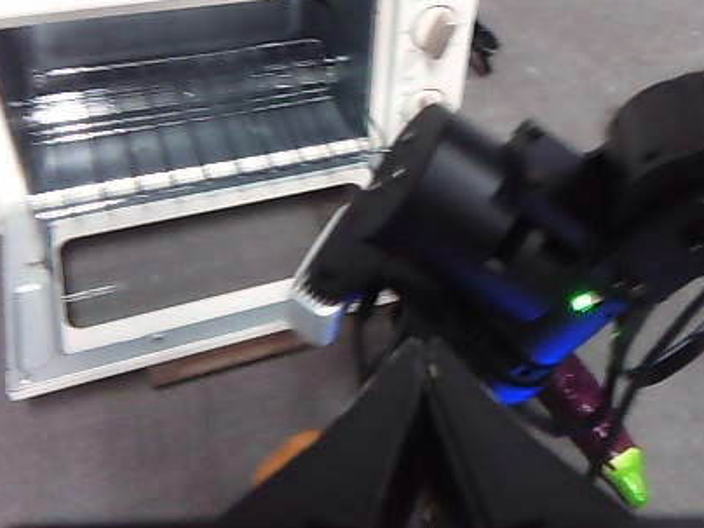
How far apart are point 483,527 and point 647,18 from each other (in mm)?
931

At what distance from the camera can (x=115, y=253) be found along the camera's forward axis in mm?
619

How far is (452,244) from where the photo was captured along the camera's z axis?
0.300m

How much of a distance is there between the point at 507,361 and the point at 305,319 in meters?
0.091

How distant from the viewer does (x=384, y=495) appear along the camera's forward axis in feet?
0.291

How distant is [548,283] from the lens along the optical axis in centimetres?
30.5

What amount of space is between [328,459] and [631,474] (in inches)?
17.27

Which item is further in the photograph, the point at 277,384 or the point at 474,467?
the point at 277,384

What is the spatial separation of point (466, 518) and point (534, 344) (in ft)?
0.809

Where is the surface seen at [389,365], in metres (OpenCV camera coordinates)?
(0.006, 0.016, 0.129)

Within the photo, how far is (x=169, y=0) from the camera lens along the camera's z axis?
1.632ft

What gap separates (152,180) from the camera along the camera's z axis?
0.606 meters

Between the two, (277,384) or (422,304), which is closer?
(422,304)

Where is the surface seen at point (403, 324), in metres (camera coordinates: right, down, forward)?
(0.023, 0.028, 0.360)

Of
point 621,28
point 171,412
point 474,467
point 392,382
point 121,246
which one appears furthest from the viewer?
point 621,28

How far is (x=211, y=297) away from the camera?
0.594 meters

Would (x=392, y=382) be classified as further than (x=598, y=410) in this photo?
No

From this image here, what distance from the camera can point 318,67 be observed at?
719 mm

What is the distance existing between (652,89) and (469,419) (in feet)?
0.725

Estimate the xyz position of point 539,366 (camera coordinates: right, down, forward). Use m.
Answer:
(0.081, 0.045, 0.341)

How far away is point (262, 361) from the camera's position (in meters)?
0.558

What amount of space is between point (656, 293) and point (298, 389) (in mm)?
292

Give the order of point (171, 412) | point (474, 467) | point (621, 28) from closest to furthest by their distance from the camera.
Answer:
point (474, 467) → point (171, 412) → point (621, 28)
